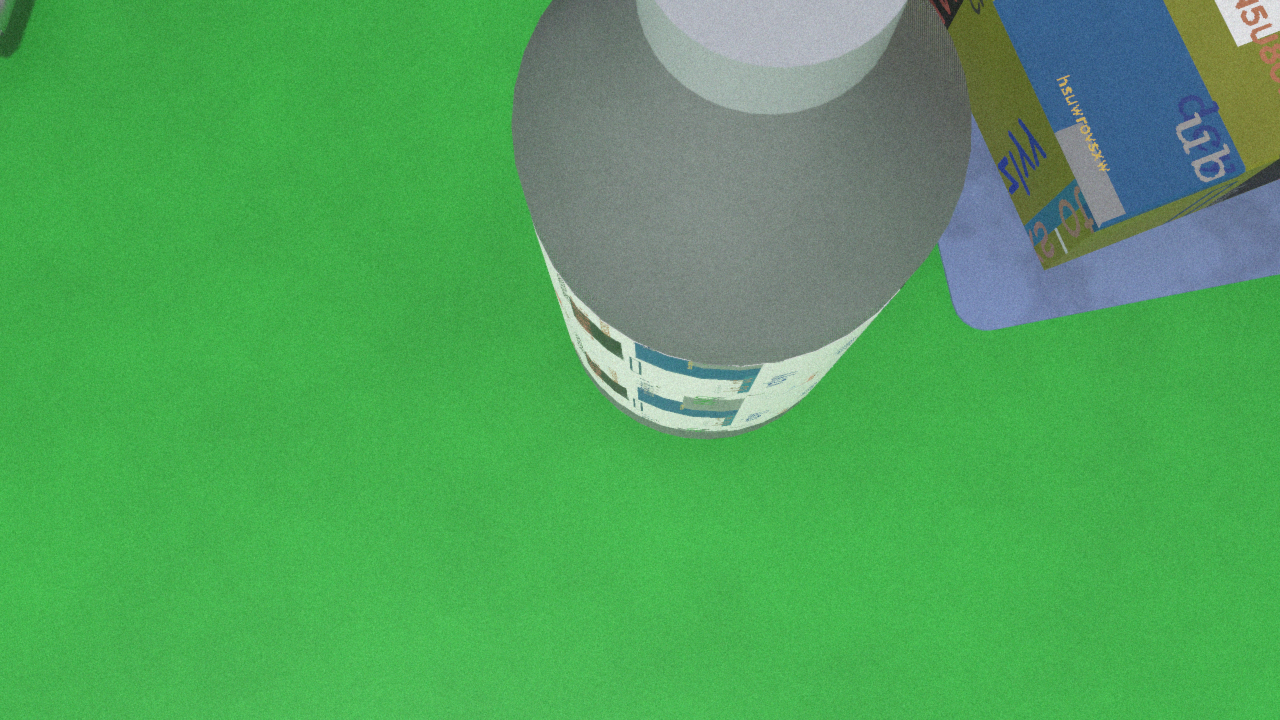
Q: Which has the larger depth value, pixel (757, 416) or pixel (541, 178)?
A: pixel (757, 416)
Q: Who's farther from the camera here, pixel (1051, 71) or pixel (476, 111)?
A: pixel (476, 111)
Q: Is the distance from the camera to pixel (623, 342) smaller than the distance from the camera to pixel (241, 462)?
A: yep
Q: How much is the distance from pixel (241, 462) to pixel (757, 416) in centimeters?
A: 12.5
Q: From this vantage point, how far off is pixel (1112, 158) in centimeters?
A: 26.6
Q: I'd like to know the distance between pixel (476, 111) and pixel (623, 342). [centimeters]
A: 13.2
